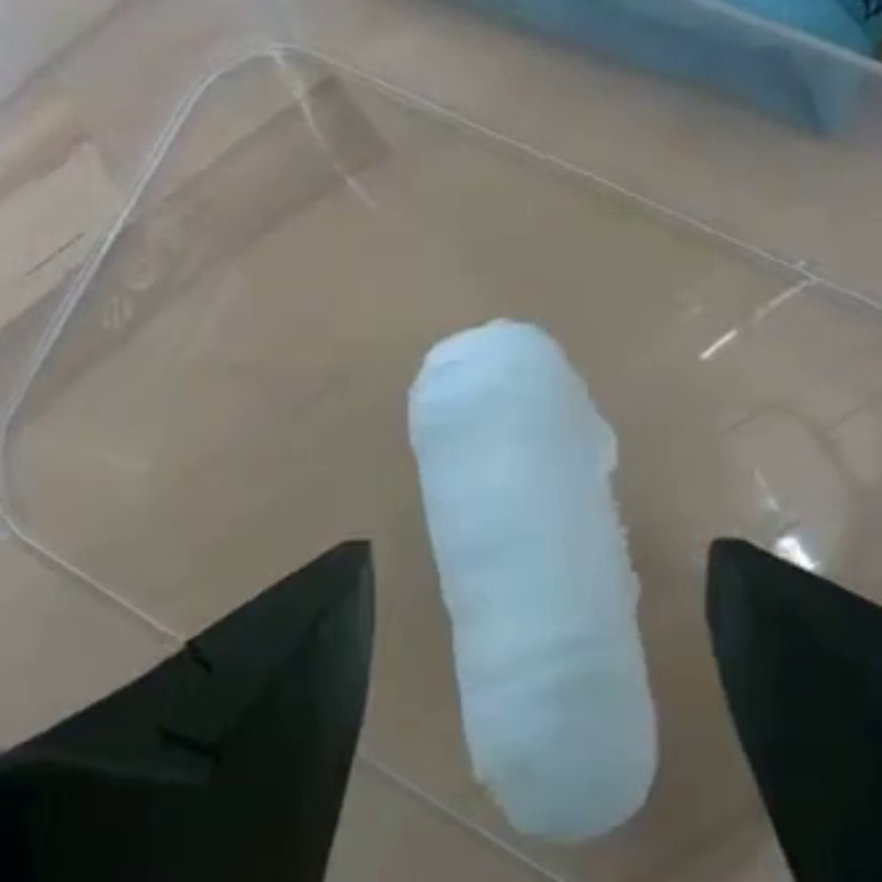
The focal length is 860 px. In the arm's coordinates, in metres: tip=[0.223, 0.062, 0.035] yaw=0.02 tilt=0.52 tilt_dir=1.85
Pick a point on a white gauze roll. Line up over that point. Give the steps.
White gauze roll: pixel (509, 435)
Going straight down, the gripper lands at: (557, 567)
Error right in the picture ≈ -0.008 m
Error up in the picture ≈ 0.020 m
Picture right, in the arm's axes = (cos(yaw), sin(yaw)) = (cos(0.02), sin(0.02)) = (1.000, 0.020)
Picture up, in the arm's axes = (-sin(yaw), cos(yaw)) = (-0.020, 1.000)
Move = error right × picture right + error up × picture up = -0.008 × (1.000, 0.020) + 0.020 × (-0.020, 1.000) = (-0.008, 0.020) m
New position = tip + move = (0.223, 0.062) + (-0.008, 0.020) = (0.215, 0.082) m
Length of the move = √((-0.008)² + 0.020²) = 0.022 m
Lined up before moving (within 0.02 m)? 0.022 ≥ 0.02, so no
